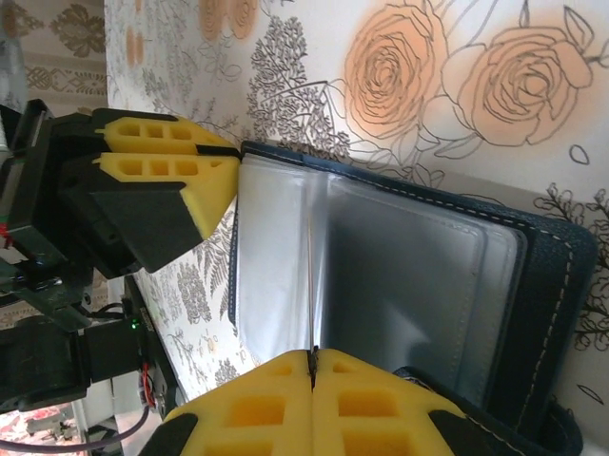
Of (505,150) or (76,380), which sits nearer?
(505,150)

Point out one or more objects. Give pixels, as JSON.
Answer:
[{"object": "thin clear leaf", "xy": [312, 285]}]

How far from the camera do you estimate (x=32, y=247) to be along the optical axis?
0.448 ft

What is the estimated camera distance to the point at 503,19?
84 mm

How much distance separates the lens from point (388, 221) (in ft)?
0.375

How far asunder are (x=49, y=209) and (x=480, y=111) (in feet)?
0.505

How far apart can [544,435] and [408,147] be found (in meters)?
0.080

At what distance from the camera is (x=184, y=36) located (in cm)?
25.0

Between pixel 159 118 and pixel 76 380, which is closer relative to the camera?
pixel 159 118

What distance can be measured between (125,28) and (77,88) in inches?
9.15

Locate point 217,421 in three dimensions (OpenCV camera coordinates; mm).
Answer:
(-15, 33, 62)

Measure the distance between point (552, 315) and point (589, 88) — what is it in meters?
0.047

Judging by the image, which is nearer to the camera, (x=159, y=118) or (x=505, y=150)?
(x=505, y=150)

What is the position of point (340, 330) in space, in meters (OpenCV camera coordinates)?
(0.012, 0.038, 0.138)

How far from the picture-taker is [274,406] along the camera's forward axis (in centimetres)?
7.1

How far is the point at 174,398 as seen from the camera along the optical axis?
0.380 m

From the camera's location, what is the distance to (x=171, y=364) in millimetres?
379

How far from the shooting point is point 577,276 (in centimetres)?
7.6
